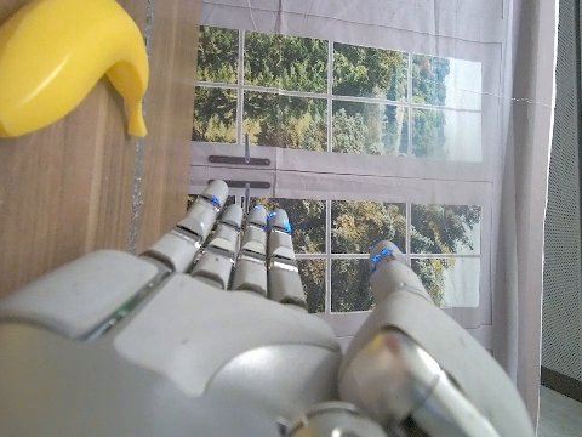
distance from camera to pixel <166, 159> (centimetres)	39.1
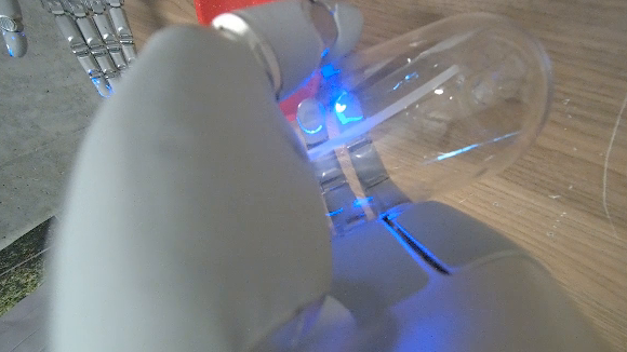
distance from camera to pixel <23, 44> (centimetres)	27.7
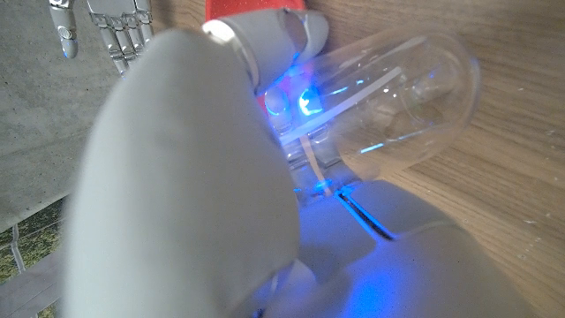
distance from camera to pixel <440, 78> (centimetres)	15.5
